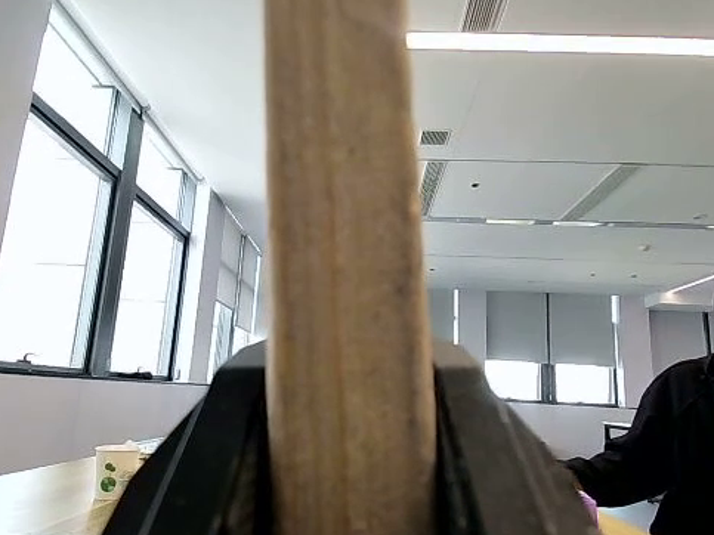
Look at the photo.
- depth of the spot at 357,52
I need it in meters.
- ~0.069 m
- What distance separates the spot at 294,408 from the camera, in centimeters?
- ~6.0 cm
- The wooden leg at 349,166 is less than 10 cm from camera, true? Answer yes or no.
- yes
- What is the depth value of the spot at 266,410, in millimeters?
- ~66 mm
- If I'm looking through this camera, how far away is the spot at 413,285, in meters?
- ~0.063 m
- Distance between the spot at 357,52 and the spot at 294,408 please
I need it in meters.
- ~0.052 m
